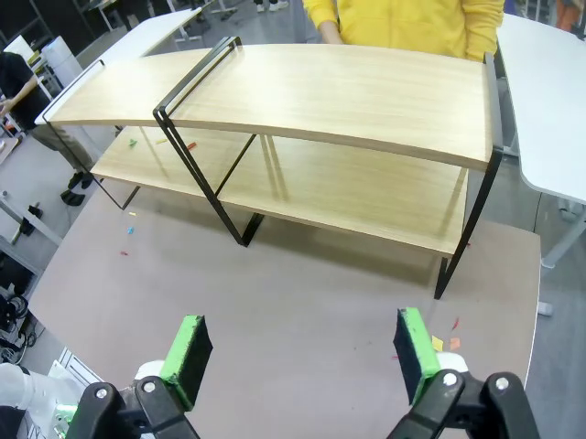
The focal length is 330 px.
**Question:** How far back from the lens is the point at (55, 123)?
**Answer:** 0.552 metres.

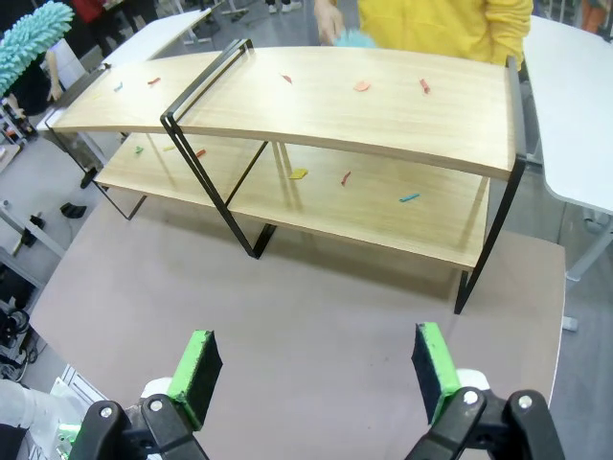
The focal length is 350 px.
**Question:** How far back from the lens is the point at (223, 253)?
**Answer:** 0.714 metres.

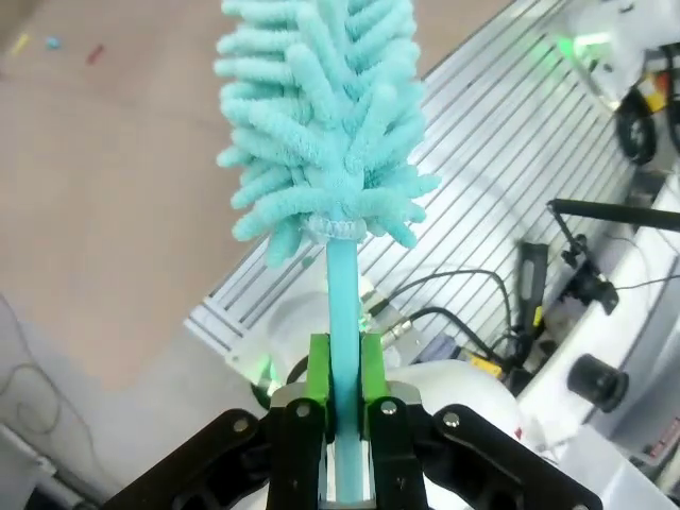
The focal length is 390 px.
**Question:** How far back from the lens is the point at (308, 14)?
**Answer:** 0.093 metres.

